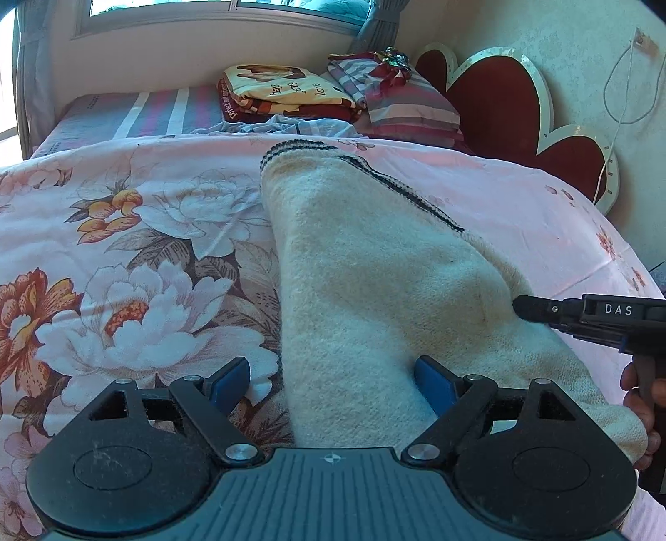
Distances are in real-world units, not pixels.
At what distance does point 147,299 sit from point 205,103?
130.8cm

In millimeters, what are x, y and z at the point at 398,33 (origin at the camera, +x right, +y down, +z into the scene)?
(389, -1519, 1361)

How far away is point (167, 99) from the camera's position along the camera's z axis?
1.083m

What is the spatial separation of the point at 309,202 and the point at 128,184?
19.0 cm

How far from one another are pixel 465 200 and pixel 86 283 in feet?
1.329

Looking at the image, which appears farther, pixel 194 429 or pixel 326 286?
pixel 326 286

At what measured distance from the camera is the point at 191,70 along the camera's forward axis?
1.188 m

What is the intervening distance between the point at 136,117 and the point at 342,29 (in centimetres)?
122.7

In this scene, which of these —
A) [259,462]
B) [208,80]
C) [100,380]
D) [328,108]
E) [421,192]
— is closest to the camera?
[259,462]

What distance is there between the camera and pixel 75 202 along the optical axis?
20.0cm

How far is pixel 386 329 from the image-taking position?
144mm

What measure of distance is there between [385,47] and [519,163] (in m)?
1.034

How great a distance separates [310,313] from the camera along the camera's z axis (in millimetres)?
135

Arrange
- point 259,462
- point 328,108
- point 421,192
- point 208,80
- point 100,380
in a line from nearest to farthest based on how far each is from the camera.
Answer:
1. point 259,462
2. point 100,380
3. point 421,192
4. point 328,108
5. point 208,80

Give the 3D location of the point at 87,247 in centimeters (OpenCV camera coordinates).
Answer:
(-18.2, -3.0, 17.7)

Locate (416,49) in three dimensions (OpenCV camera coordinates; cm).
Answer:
(51.6, -149.1, 147.0)

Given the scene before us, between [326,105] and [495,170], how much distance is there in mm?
811

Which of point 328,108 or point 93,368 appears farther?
point 328,108

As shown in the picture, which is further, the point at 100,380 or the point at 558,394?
the point at 100,380

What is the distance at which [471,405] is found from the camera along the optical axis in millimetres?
80

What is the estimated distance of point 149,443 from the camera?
6.1 cm

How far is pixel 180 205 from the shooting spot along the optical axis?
224mm

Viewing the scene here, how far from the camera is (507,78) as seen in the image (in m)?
1.042
